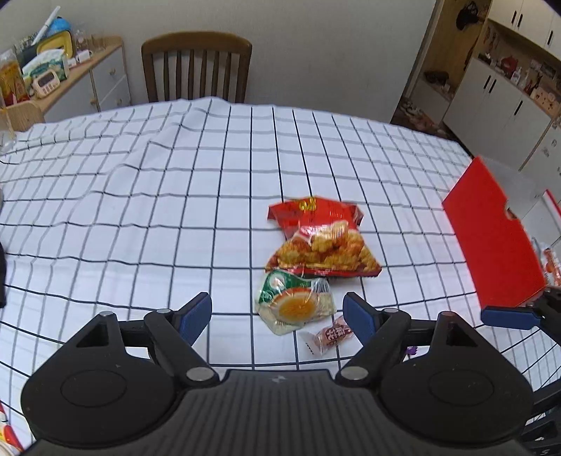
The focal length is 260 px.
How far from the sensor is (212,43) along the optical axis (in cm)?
75.8

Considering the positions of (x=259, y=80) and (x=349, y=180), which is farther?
(x=259, y=80)

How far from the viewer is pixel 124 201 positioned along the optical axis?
11.00 inches

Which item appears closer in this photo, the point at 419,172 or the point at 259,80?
the point at 419,172

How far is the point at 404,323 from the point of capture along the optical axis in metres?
0.09

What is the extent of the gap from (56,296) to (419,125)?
282.1 cm

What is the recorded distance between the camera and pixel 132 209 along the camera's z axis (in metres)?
0.28

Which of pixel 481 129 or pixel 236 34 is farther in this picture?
pixel 481 129

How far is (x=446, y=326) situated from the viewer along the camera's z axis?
0.08m

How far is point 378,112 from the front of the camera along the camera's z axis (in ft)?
3.85

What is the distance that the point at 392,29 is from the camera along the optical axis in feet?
2.62

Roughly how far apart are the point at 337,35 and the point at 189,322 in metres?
1.16

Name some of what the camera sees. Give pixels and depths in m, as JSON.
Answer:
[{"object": "white grid-patterned cloth", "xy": [175, 196], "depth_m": 0.295}, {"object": "small pink candy", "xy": [331, 333], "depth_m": 0.212}, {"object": "cluttered sideboard", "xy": [88, 70], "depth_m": 0.520}, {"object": "wooden chair", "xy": [197, 42], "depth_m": 0.756}]

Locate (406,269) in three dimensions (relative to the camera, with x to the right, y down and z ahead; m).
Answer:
(0.152, 0.042, 0.282)

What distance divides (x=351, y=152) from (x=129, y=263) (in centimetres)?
35.5

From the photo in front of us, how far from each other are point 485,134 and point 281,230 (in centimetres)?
232.4

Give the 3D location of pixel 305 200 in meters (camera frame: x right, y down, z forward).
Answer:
(0.026, -0.031, 0.243)

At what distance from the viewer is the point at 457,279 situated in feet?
0.93
